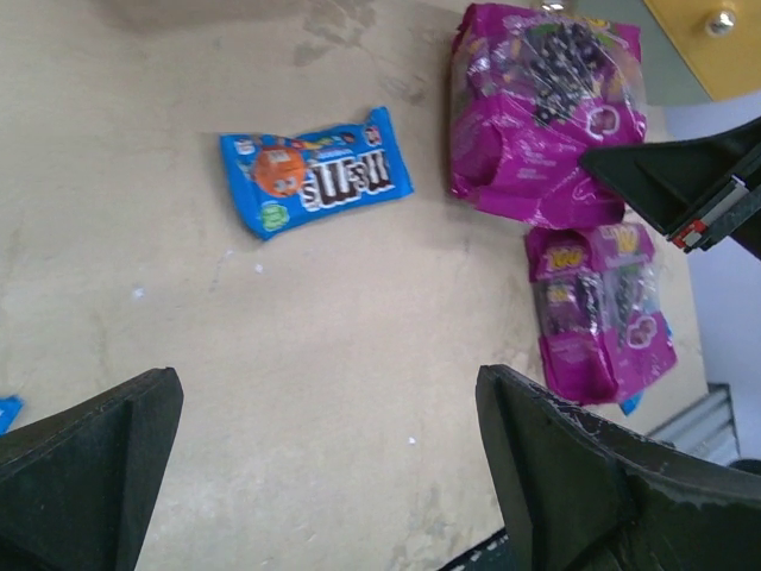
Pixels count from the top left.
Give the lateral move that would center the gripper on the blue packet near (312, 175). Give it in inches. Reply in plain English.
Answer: About 0.7 inches left, I think.
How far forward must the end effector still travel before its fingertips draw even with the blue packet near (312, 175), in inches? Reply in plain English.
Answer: About 7.1 inches along the axis.
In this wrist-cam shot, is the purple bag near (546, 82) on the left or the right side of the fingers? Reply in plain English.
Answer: Right, no doubt.
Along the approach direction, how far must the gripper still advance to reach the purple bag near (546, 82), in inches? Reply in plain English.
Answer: About 10.3 inches, forward only.
